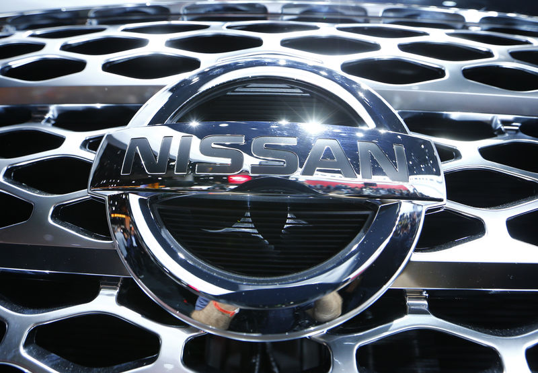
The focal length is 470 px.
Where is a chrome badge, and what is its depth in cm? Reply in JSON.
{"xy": [266, 197], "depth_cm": 25.7}
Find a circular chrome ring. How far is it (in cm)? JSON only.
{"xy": [245, 292], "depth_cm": 24.8}
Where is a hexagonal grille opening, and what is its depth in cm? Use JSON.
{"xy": [426, 353], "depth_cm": 28.8}
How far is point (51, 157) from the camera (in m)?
0.301
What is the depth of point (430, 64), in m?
0.326
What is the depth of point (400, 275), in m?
0.261
